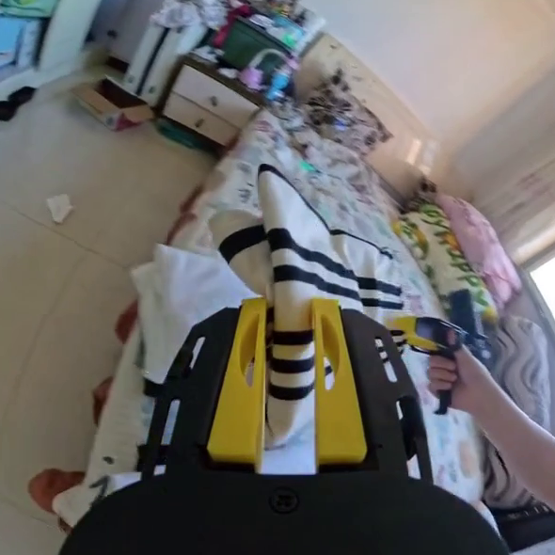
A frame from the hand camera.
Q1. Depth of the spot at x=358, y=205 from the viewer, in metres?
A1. It's 1.496 m away.

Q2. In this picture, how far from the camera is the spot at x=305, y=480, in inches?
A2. The camera is 1.9 in from the spot at x=305, y=480.

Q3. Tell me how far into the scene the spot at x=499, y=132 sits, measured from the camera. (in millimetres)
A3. Depth: 1799 mm.

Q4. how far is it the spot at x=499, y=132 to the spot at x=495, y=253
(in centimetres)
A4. Looks like 148.4 cm.

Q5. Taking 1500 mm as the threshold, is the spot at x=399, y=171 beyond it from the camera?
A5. yes

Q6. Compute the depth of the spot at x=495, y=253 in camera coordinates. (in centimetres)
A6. I'd estimate 144.0 cm.

